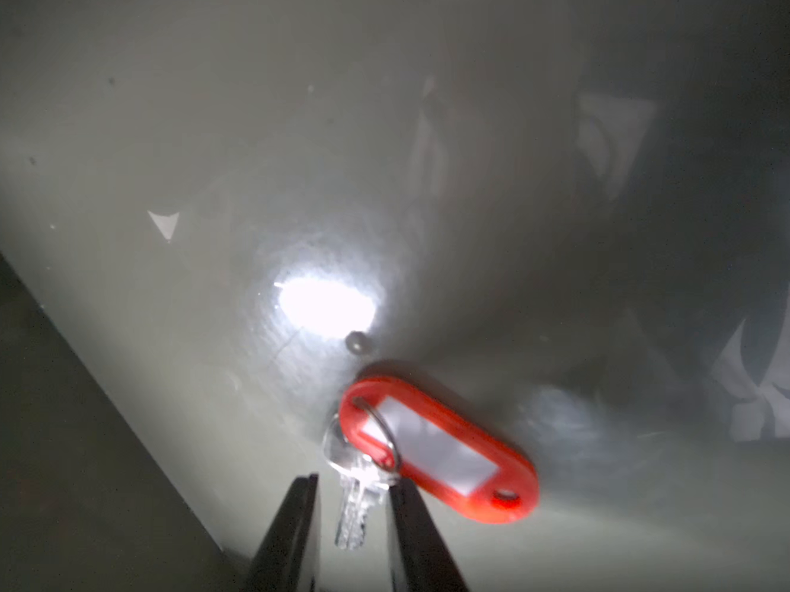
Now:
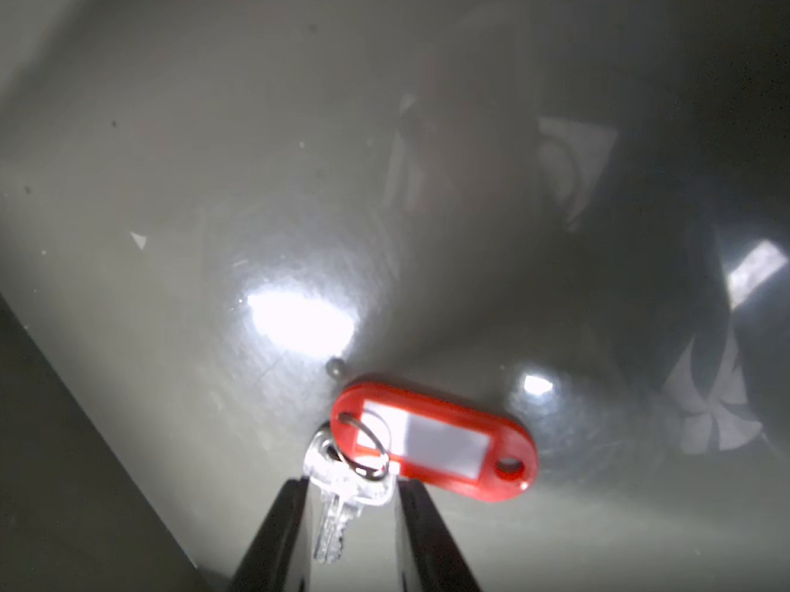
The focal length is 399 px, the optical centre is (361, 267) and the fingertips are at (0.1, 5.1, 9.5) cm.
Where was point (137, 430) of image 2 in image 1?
[156, 410]
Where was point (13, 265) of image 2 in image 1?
[25, 240]
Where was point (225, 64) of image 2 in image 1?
[227, 10]
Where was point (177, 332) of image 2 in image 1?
[191, 308]
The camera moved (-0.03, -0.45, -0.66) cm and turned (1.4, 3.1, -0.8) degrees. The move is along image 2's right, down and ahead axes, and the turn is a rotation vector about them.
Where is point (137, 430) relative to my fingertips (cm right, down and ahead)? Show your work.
Same point in image 1: (156, 410)
Lens distortion: small
Without the rotation = (156, 410) rotated by (-1.4, -3.1, 0.8) degrees = (124, 423)
Disparity in x = 124 - 137 = -13 px
Pixels from centre = 124 - 361 = -237 px
Depth = (focal length * move right - pixels from centre * move ahead) / disparity = (399 * (-0.03) - (-237) * (-0.66)) / (-13) = (-11.97 - 156.42) / (-13) = -168.39 / (-13) = 13.0 cm
Right of the camera ~ -7.4 cm
Down from the camera ~ 4.9 cm
Offset = (right, down, depth) - fingertips = (-7.4, 4.9, 13.0) - (0.1, 5.1, 9.5) = (-7.5, -0.2, 3.5) cm
If I closed now, would that point be between the fingertips? no
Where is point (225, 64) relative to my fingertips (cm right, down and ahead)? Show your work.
Same point in image 1: (227, 10)
Lens distortion: small
Without the rotation = (227, 10) rotated by (-1.4, -3.1, 0.8) degrees = (208, 17)
Disparity in y = 17 - 64 = -47 px
Pixels from centre = 17 - 267 = -250 px
Depth = (focal length * move down - pixels from centre * move ahead) / disparity = (399 * (-0.45) - (-250) * (-0.66)) / (-47) = (-179.55 - 165) / (-47) = -344.55 / (-47) = 7.3 cm
Right of the camera ~ -2.5 cm
Down from the camera ~ -3.5 cm
Offset = (right, down, depth) - fingertips = (-2.5, -3.5, 7.3) - (0.1, 5.1, 9.5) = (-2.6, -8.6, -2.2) cm
If I closed now, would that point be between the fingertips? no
